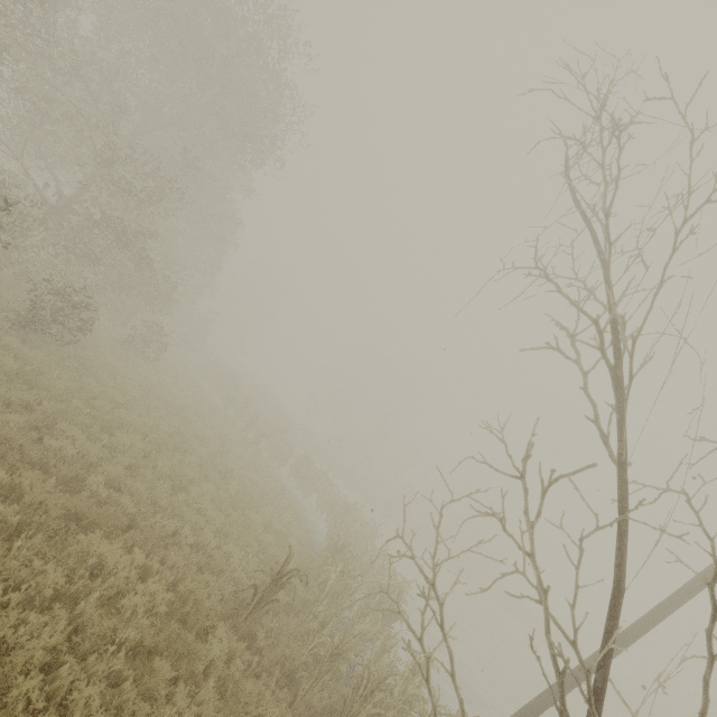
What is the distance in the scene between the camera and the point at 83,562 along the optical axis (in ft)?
18.7

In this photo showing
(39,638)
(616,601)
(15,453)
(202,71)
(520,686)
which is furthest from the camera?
(520,686)

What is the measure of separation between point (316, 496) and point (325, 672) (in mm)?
14741

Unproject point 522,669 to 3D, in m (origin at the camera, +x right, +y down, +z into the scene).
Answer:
(10.87, 20.60, 23.75)

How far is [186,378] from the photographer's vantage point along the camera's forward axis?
23.5 meters

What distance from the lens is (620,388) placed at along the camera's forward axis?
13.4 ft

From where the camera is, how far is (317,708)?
6652mm

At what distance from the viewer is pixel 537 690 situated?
21.9m

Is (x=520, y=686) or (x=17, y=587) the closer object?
(x=17, y=587)

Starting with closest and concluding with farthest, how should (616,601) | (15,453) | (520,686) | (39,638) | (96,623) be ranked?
(616,601)
(39,638)
(96,623)
(15,453)
(520,686)

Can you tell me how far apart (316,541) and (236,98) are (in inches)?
845

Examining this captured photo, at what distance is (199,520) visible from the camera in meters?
9.11

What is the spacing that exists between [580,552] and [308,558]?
10.9 m

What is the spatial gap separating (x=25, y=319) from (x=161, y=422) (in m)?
5.11

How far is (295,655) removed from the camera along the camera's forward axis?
720 centimetres

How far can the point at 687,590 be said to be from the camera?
7.46 m

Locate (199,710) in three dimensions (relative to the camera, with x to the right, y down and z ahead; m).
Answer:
(-2.30, 5.12, 5.21)

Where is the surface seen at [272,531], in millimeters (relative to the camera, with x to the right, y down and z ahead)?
(-2755, 5564, 11523)

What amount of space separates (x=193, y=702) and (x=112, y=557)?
265cm

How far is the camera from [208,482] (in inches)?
460

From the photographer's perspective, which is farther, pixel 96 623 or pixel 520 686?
pixel 520 686

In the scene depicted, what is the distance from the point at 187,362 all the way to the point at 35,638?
26913 mm

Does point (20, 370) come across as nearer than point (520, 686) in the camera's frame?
Yes
